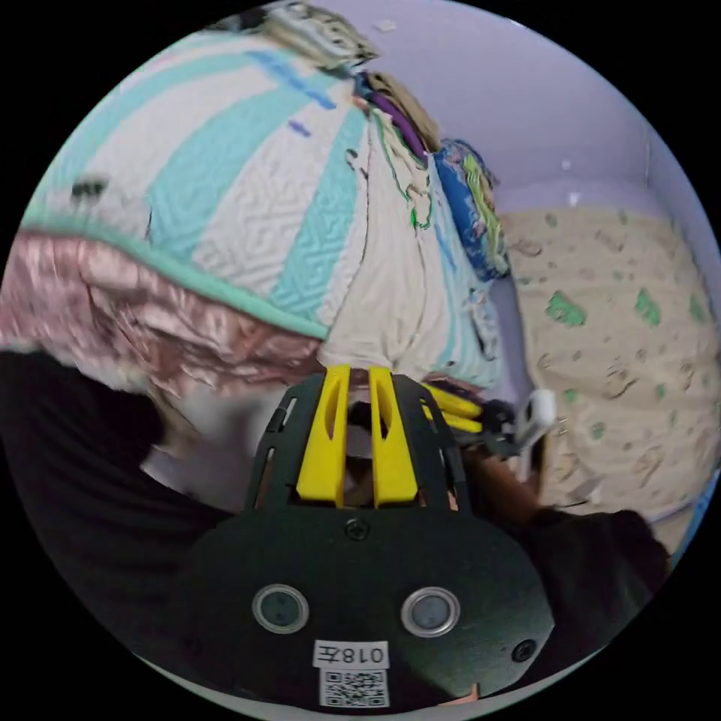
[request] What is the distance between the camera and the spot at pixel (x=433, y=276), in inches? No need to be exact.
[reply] Approx. 16 in
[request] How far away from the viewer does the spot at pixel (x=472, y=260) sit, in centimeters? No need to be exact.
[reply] Approx. 98 cm
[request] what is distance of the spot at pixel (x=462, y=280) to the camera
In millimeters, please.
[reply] Approx. 765 mm
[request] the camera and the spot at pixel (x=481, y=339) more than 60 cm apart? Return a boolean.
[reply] True
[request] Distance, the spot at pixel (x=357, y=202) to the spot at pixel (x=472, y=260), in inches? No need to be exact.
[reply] Approx. 41 in
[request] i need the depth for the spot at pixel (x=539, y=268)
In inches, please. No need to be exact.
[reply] Approx. 35 in
